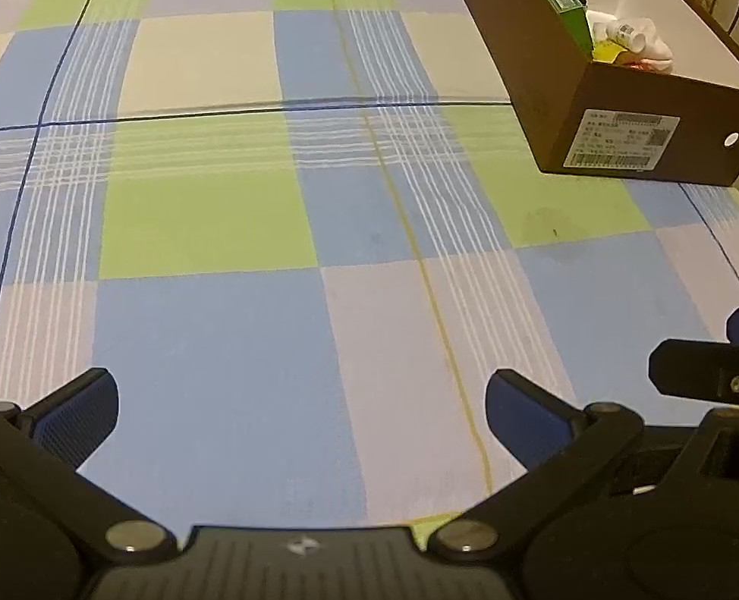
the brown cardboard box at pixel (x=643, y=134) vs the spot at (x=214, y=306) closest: the spot at (x=214, y=306)
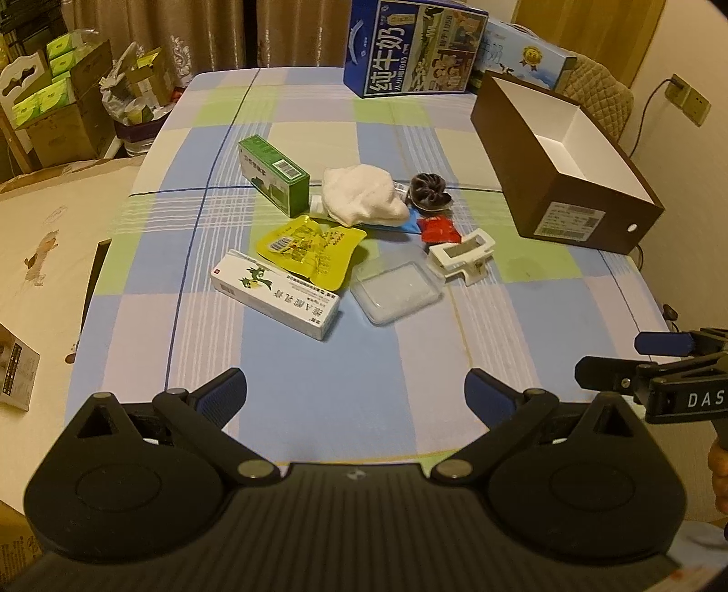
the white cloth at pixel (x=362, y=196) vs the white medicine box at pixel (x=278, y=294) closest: the white medicine box
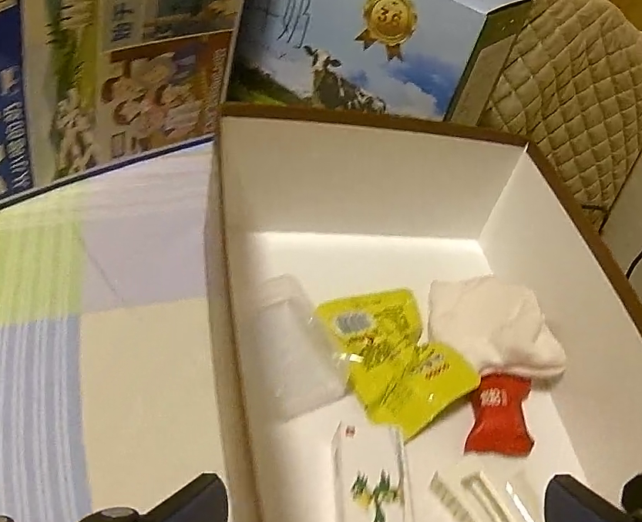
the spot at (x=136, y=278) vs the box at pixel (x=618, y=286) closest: the box at pixel (x=618, y=286)
